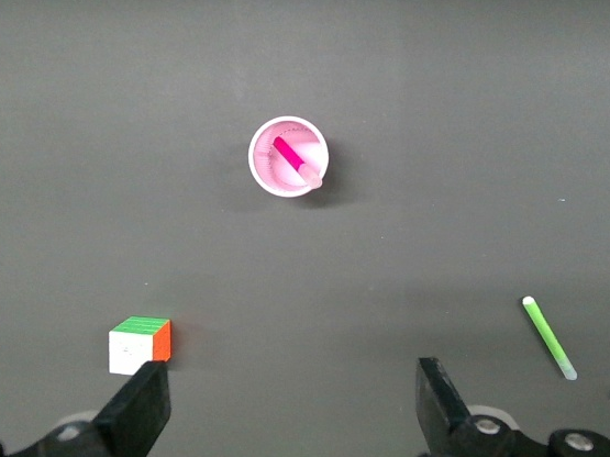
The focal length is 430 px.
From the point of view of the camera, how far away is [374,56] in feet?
1.775

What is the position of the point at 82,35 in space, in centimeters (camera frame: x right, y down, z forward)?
(-29.7, -25.9, 57.6)

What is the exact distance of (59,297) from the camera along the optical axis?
2.077 feet

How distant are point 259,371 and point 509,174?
0.440 metres

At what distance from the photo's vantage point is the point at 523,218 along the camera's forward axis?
1.806ft

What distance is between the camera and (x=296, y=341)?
60.7 cm

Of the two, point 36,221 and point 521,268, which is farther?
point 36,221

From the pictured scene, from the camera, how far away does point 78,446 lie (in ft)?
0.339

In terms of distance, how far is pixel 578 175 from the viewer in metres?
0.536

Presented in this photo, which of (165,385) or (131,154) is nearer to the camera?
(165,385)

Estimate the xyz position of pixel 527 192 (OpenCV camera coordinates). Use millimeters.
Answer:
(291, -47, 546)

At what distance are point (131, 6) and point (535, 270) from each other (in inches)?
25.29

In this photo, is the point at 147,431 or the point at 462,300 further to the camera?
the point at 462,300

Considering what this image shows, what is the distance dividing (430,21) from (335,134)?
0.603 ft

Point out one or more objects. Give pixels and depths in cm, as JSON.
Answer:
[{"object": "colour cube", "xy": [141, 345], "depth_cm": 55.8}, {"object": "marker", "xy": [292, 160], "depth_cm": 49.8}, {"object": "cup", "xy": [275, 173], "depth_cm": 53.6}]

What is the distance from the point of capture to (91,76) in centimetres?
58.3

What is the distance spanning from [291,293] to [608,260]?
16.81 inches

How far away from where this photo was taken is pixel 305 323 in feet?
1.974
